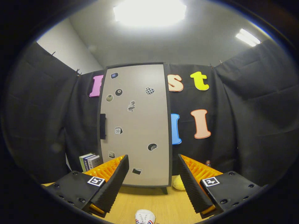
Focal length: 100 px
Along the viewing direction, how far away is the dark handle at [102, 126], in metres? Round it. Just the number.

0.48

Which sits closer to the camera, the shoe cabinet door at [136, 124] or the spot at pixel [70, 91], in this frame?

shoe cabinet door at [136, 124]

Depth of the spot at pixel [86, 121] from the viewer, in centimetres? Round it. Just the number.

102

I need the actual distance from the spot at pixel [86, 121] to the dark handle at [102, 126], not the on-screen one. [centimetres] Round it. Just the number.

74

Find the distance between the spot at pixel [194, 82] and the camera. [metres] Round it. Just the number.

1.03

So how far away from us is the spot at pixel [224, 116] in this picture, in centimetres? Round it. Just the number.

84

